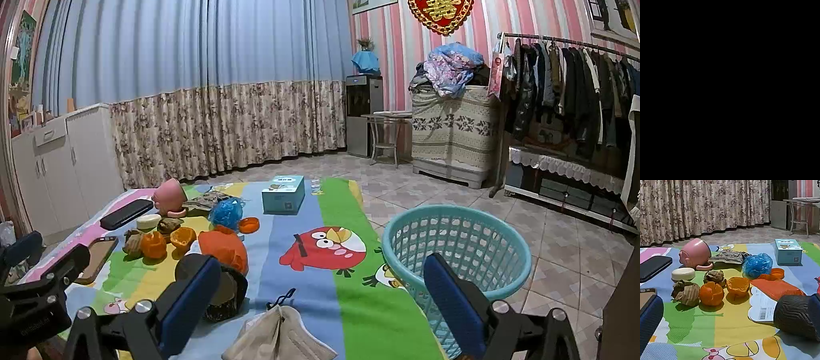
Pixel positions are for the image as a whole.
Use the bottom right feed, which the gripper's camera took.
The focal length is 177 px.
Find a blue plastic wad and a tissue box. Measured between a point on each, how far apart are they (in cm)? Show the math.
Blue plastic wad: pixel (757, 265), depth ≈ 41.4 cm
Tissue box: pixel (787, 252), depth ≈ 48.2 cm
Gap in the image plane ≈ 9.9 cm
Depth gap = 48.2 - 41.4 = 6.8 cm
Distance = sqrt(gap in the image plane^2 + depth gap^2) = sqrt(9.9^2 + 6.8^2) = 12.0 cm
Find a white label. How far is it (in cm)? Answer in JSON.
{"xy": [762, 308], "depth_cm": 29.4}
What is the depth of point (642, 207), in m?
2.099
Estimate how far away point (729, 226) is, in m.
2.987
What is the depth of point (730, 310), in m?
0.311
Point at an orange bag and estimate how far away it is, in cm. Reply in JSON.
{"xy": [775, 288], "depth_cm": 32.9}
